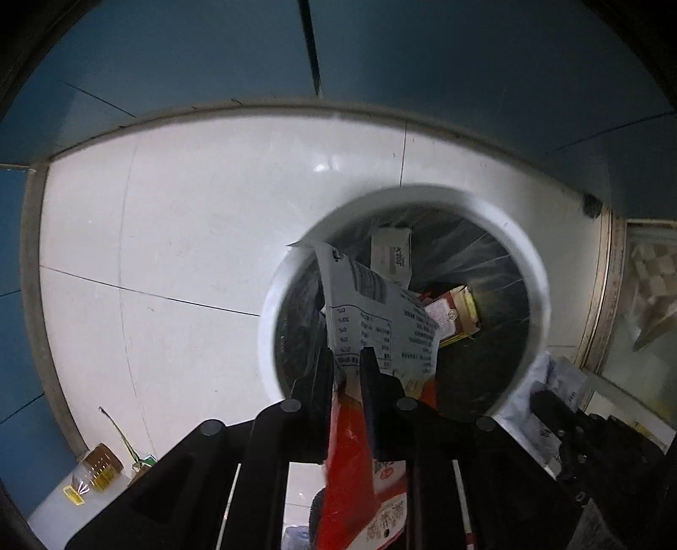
Q1. How much distance separates the camera from the spot at (271, 139)? (in mm)
A1. About 393 mm

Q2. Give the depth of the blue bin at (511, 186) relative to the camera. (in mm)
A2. I can't see the blue bin here.

